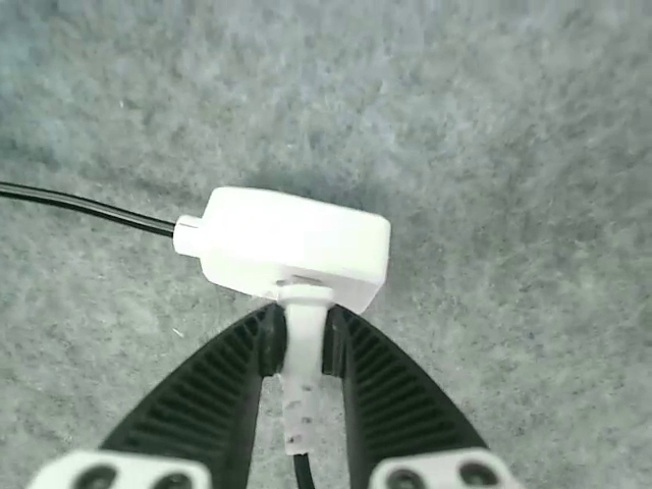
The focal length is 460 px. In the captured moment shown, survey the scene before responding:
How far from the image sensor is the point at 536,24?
4.41 inches

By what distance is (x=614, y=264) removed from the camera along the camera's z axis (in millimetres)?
144

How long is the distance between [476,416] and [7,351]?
0.581 ft

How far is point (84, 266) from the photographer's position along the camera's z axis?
0.150 metres

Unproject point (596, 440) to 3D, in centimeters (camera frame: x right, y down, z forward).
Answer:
(10.3, 7.7, 18.2)

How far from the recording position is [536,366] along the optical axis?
164 millimetres

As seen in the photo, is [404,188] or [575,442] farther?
[575,442]

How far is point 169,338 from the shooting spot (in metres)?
0.164

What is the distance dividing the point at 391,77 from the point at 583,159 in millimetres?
58

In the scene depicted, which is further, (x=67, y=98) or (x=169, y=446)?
(x=67, y=98)

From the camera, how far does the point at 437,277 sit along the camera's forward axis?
148mm

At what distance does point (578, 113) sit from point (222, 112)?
0.311ft

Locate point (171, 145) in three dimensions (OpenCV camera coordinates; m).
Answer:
(-0.046, -0.028, 0.129)

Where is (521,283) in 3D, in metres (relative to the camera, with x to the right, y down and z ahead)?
(0.059, 0.012, 0.148)

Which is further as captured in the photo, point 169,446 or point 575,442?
point 575,442

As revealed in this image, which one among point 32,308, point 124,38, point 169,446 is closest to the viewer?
point 169,446

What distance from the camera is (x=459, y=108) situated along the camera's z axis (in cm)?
12.2

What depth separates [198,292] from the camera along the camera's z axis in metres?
0.154

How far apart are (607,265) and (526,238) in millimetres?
28

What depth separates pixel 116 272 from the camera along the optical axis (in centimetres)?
15.1

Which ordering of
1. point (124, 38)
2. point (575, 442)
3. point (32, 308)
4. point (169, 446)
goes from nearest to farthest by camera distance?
point (169, 446) < point (124, 38) < point (32, 308) < point (575, 442)

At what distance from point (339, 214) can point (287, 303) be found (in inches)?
1.09
